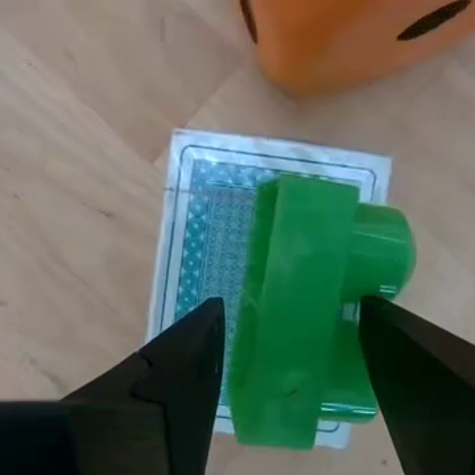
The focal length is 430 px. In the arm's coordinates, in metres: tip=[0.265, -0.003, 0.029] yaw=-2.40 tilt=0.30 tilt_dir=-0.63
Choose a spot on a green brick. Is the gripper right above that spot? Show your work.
Green brick: pixel (308, 310)
Spot straight below the gripper: (292, 310)
Offset right in the image ≈ 0.003 m
Offset up in the image ≈ 0.002 m
Image right, in the arm's axes = (cos(yaw), sin(yaw)) = (cos(-2.40), sin(-2.40)) = (-0.737, -0.675)
Image up, in the arm's axes = (-sin(yaw), cos(yaw)) = (0.675, -0.737)
Move = offset right × image right + offset up × image up = 0.003 × (-0.737, -0.675) + 0.002 × (0.675, -0.737) = (-0.001, -0.003) m
Target = tip + move = (0.265, -0.003) + (-0.001, -0.003) = (0.264, -0.006) m
Length of the move = √((-0.001)² + (-0.003)²) = 0.003 m
Lined up (within 0.02 m)? 0.003 < 0.02, so yes
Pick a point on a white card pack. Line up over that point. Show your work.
White card pack: pixel (202, 210)
Spot straight below the gripper: (292, 310)
Offset right in the image ≈ -0.025 m
Offset up in the image ≈ 0.026 m
Image right, in the arm's axes = (cos(yaw), sin(yaw)) = (cos(-2.40), sin(-2.40)) = (-0.737, -0.675)
Image up, in the arm's axes = (-sin(yaw), cos(yaw)) = (0.675, -0.737)
Move = offset right × image right + offset up × image up = -0.025 × (-0.737, -0.675) + 0.026 × (0.675, -0.737) = (0.036, -0.002) m
Target = tip + move = (0.265, -0.003) + (0.036, -0.002) = (0.301, -0.005) m
Length of the move = √(0.036² + (-0.002)²) = 0.036 m
Already lined up (within 0.02 m)? 0.036 ≥ 0.02, so no
